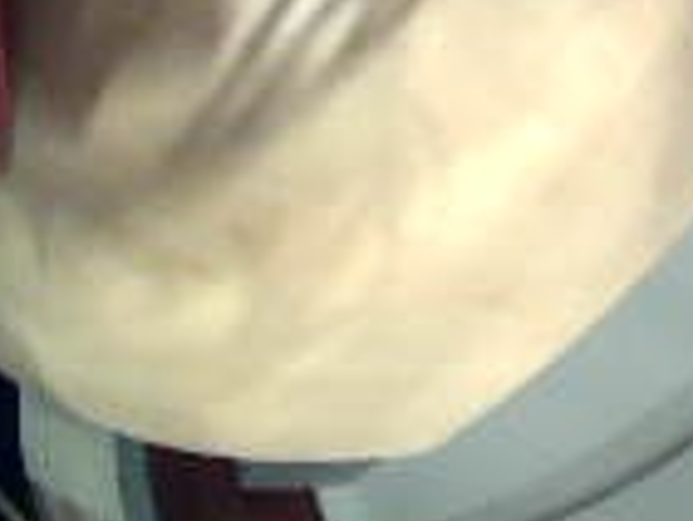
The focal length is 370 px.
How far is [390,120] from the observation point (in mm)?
98

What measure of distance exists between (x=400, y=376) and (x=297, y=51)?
19.1 cm

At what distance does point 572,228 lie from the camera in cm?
15.2

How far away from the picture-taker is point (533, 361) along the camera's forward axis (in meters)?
0.272

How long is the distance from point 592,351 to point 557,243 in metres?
0.639

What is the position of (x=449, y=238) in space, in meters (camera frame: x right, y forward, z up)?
(0.038, 0.140, 0.007)

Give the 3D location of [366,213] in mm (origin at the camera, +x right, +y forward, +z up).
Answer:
(6, 125, 15)

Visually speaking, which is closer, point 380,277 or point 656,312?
point 380,277

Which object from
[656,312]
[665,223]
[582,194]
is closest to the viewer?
[582,194]

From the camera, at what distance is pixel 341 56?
0.084 m

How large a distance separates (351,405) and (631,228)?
0.660 feet

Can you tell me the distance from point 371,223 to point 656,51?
120 millimetres

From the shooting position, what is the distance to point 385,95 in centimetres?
9.2

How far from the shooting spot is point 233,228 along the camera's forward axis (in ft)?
0.410

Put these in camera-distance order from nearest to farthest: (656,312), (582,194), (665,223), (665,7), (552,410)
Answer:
(665,7) → (582,194) → (665,223) → (656,312) → (552,410)

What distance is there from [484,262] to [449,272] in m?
0.016

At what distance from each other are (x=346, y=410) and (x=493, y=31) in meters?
0.241

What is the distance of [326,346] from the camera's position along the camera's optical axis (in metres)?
0.187

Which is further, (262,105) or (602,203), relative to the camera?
(602,203)

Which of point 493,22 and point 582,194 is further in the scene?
point 582,194

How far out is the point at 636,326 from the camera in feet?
1.861

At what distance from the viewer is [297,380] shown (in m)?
0.212

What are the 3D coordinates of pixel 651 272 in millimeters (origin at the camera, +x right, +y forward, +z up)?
(522, 537, -70)
